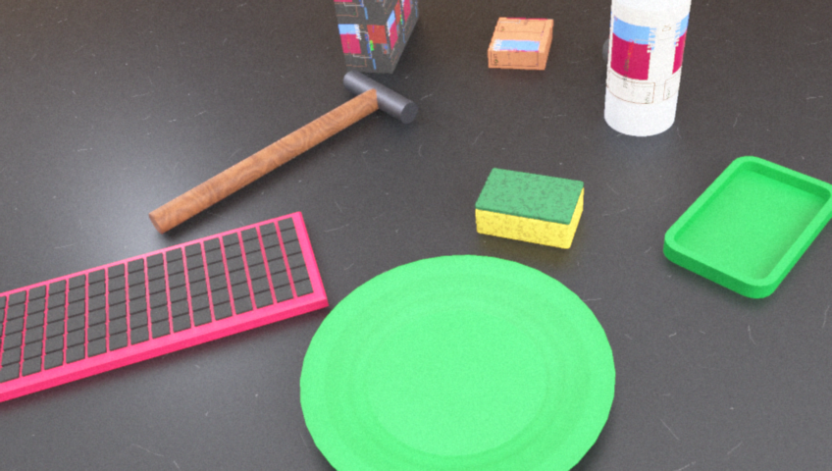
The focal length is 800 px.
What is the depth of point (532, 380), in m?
0.656
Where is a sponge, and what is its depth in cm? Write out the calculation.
Location: (530, 207)
Edge pixels: (478, 198), (578, 215)
Span in pixels = √((578 − 478)² + (215 − 198)²) = 101 px
Real span ≈ 9.7 cm
Depth = focal length × real span / span in pixels = 800 × 9.7 / 101 = 76.8 cm
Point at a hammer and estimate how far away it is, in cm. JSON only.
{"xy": [287, 148], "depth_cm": 89.9}
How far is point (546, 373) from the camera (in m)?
0.659
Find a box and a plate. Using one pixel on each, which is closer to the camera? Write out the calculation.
Box: pixel (520, 43), depth ≈ 99.9 cm
Plate: pixel (458, 371), depth ≈ 67.1 cm
Depths: 67.1 < 99.9
Closer: plate
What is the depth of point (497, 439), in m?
0.620
